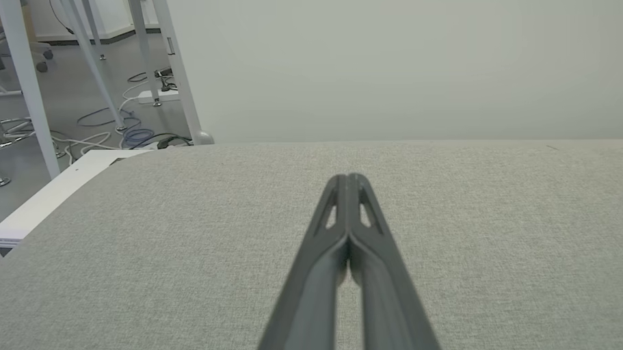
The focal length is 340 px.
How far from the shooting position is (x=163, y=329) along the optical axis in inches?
10.03

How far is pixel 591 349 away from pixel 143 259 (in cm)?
35.9

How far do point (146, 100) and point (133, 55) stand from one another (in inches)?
45.98

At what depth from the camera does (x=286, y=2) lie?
592 mm

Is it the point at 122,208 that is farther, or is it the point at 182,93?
the point at 182,93

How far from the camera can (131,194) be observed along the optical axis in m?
0.412

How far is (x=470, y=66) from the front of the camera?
0.605 meters

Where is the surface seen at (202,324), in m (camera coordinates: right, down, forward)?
(-0.080, 0.111, 0.255)

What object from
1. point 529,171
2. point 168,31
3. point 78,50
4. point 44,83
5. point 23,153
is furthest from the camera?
point 78,50

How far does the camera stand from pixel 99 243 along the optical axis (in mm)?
341

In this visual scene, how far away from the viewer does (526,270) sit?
0.262 meters

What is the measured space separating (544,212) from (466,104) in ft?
1.289

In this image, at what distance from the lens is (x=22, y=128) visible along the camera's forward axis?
1301 millimetres

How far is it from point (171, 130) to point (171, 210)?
117.0 cm

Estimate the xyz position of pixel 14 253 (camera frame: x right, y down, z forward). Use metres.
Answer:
(-0.306, 0.081, 0.357)

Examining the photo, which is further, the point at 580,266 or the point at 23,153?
the point at 23,153

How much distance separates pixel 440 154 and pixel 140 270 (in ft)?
1.174

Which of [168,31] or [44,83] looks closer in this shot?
[168,31]

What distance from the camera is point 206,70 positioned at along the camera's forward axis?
2.301 feet

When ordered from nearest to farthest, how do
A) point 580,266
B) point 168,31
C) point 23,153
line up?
point 580,266
point 168,31
point 23,153

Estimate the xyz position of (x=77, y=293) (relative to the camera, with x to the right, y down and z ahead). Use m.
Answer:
(-0.196, 0.100, 0.291)

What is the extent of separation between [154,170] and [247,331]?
11.44 inches

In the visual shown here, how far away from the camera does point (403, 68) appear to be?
24.78 inches
